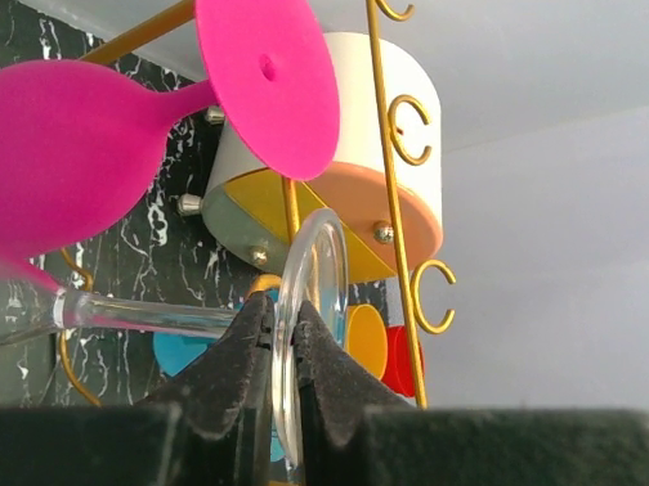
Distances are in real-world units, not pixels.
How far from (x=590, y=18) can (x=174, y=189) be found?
1.630ft

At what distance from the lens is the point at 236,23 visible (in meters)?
0.158

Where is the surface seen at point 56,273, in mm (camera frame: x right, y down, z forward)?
(-228, 26, 458)

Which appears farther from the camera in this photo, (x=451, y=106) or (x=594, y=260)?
(x=594, y=260)

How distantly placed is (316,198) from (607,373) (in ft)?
2.012

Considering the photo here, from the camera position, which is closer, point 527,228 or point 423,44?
point 423,44

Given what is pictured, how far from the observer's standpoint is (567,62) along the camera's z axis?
0.723 meters

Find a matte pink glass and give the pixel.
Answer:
(37,165)

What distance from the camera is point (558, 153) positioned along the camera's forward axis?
933 mm

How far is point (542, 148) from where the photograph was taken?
0.947m

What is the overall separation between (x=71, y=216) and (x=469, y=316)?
857mm

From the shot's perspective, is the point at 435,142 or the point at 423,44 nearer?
the point at 435,142

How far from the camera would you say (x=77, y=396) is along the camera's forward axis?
1.516 ft

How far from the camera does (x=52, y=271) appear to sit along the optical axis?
0.455 meters

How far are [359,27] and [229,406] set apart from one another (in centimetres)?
57.6

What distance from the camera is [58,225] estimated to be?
0.708 ft

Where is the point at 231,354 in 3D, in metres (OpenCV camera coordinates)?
(-0.016, 0.019, 0.096)

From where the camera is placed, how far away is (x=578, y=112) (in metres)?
0.885
